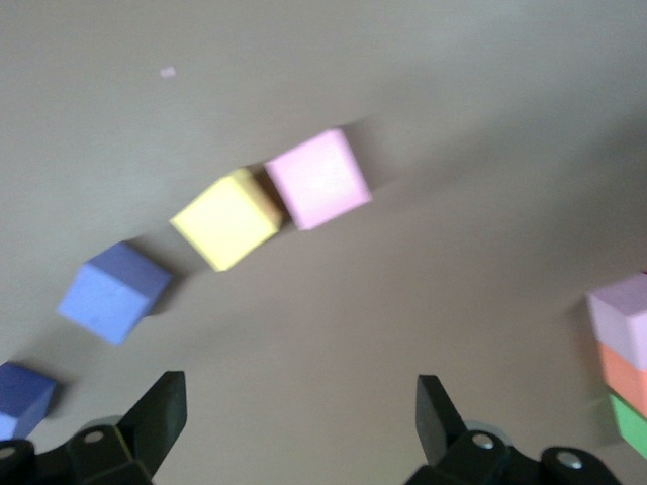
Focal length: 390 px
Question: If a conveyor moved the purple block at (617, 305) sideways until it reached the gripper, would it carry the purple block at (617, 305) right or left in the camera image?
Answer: left

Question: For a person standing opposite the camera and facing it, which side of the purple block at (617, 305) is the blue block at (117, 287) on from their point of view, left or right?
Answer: right

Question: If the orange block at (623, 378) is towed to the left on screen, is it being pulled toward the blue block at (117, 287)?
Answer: yes

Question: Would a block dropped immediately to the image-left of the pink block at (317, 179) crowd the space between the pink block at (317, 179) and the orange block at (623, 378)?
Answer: no

